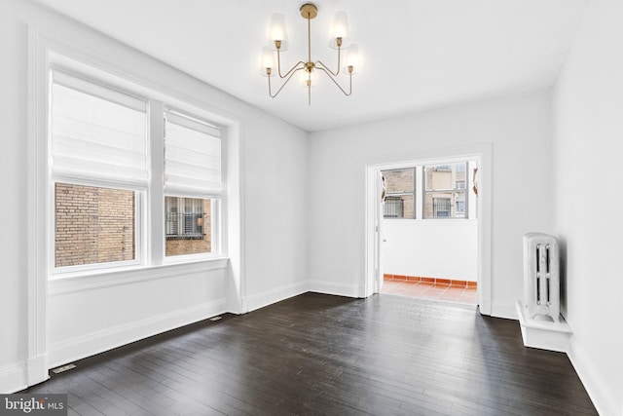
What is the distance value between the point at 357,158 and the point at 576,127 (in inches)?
112

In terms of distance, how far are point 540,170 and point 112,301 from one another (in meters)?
4.74

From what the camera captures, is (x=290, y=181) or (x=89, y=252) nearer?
(x=89, y=252)

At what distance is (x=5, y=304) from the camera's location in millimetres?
2211

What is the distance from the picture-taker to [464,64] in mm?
3248

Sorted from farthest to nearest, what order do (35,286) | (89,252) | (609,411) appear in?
(89,252), (35,286), (609,411)

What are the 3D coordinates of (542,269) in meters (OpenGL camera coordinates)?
(2.17, -0.58, -3.09)

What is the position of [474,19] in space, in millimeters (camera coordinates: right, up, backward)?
(1260, 1452, -2535)

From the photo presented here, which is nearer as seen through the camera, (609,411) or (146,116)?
(609,411)

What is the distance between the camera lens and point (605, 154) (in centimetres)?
204

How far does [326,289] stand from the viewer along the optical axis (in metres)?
5.33

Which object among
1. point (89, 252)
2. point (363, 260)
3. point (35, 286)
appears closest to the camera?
point (35, 286)

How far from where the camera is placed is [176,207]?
3.75 meters

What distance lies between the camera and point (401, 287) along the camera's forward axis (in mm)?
5855

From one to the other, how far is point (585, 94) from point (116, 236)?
4.17 meters

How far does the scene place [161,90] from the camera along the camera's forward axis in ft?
10.8

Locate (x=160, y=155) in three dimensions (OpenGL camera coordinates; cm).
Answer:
(-162, 56, -350)

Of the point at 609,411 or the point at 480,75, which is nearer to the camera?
the point at 609,411

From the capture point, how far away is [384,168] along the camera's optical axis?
5109 millimetres

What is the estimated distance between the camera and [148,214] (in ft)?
11.1

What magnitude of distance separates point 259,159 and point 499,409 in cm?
369

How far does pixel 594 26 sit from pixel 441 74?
1337 mm

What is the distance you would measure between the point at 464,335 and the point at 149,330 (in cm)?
322
